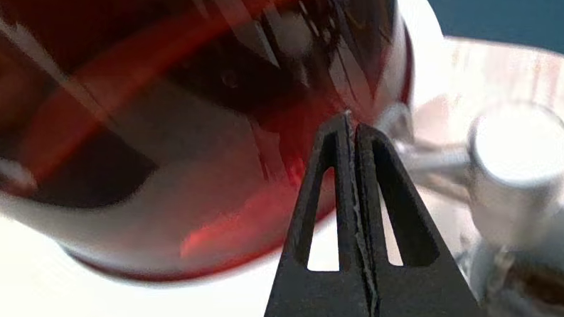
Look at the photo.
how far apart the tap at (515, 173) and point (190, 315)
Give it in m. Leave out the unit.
0.36
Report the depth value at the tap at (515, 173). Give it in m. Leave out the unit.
0.11
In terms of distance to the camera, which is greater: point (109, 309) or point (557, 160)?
point (109, 309)
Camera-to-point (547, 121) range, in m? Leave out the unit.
0.12
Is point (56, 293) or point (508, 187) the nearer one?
point (508, 187)
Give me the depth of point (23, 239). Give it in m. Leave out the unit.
0.53
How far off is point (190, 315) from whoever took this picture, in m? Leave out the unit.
0.42
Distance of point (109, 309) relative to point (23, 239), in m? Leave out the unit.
0.16
